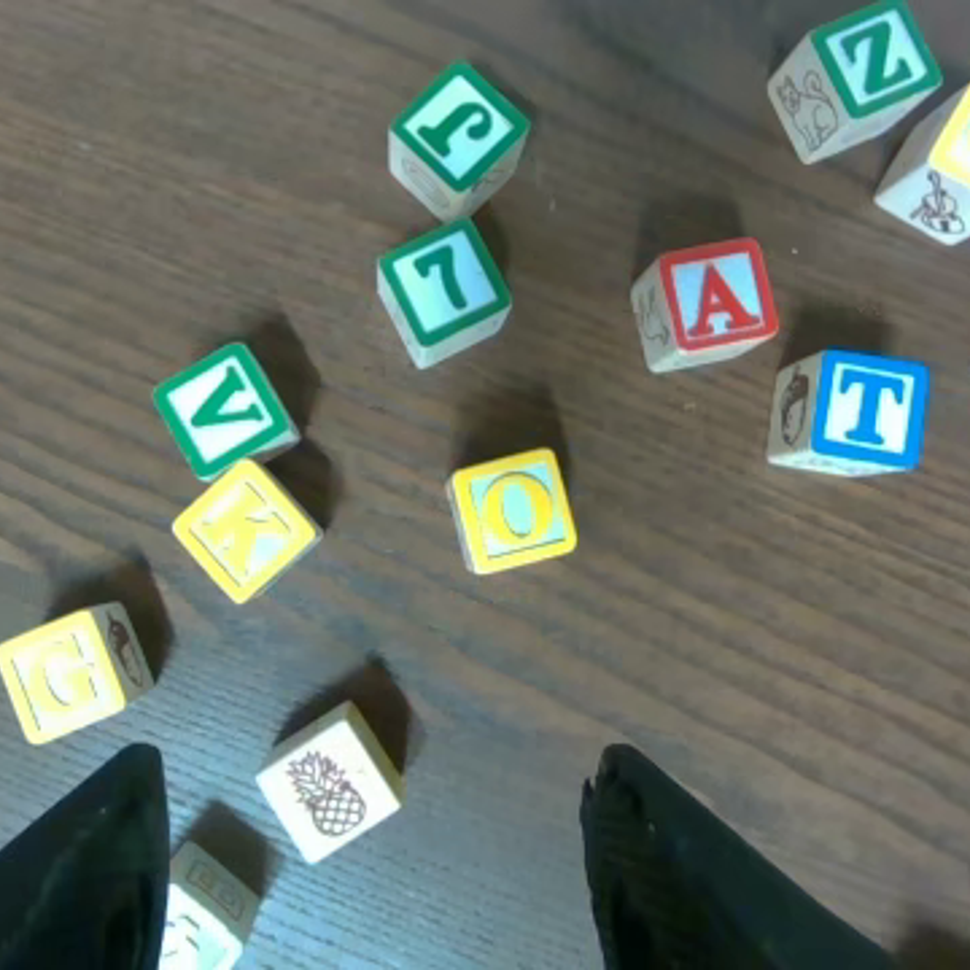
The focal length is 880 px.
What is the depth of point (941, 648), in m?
0.27
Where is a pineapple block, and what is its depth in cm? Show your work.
Location: (330, 782)
Edges: (277, 817), (381, 750)
Size in the image = sqrt((381 - 277)**2 + (817 - 750)**2) = 124 px
Physical size ~ 3.4 cm
Distance from the camera = focal length * physical size / size in the image = 880 * 3.4 / 124 = 24.1 cm
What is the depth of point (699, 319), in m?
0.24
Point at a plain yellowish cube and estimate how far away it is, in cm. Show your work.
Location: (74, 669)
Edges: (12, 697), (139, 646)
Size in the image = sqrt((139 - 12)**2 + (697 - 646)**2) = 137 px
Physical size ~ 3.7 cm
Distance from the camera = focal length * physical size / size in the image = 880 * 3.7 / 137 = 23.8 cm
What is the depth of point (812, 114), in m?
0.26
